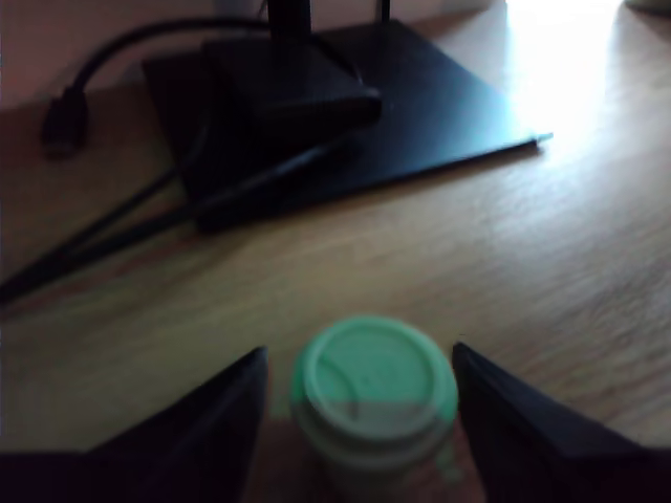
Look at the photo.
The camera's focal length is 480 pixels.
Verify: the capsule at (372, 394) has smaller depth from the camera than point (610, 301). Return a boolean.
true
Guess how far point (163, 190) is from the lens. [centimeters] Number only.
21.6
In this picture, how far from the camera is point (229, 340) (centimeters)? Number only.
15.9
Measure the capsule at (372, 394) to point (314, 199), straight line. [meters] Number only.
0.116
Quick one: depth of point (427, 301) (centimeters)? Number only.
17.0
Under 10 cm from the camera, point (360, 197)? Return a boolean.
false
